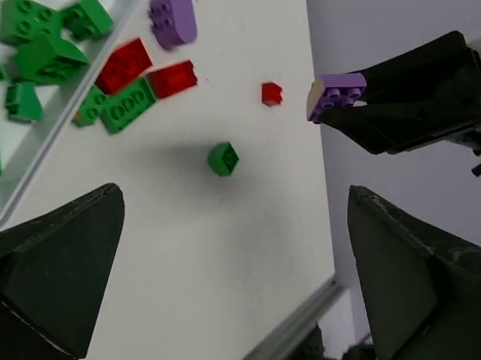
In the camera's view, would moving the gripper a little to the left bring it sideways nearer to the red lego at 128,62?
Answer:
yes
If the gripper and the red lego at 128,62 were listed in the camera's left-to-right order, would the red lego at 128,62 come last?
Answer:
no
